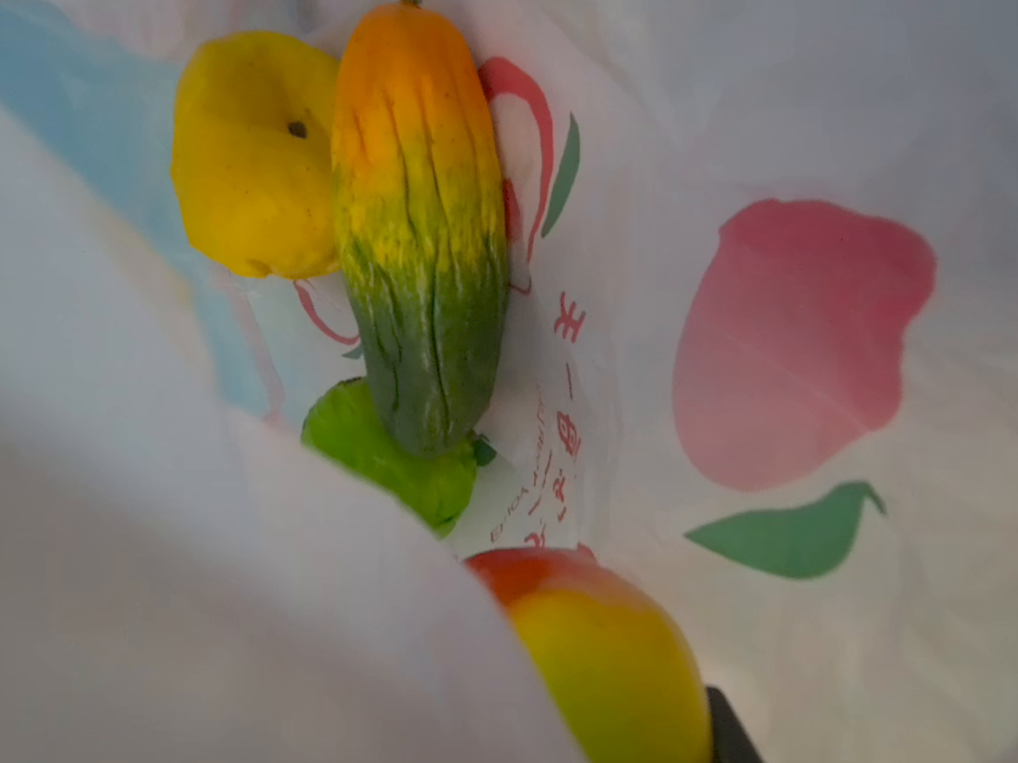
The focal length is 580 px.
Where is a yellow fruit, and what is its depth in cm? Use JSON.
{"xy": [259, 84], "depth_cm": 18.2}
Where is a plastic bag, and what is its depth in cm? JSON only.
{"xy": [924, 380], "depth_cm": 12.4}
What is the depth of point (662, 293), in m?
0.16
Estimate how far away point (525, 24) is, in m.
0.16
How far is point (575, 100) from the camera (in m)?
0.15
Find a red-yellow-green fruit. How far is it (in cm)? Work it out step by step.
Location: (415, 153)
Endpoints: (334, 230), (504, 216)
Apparent size = sqrt((504 - 334)^2 + (230 - 216)^2) = 171 px
Physical size ≈ 5.0 cm
Depth = focal length * physical size / apparent size = 580 * 5.0 / 171 = 17.0 cm
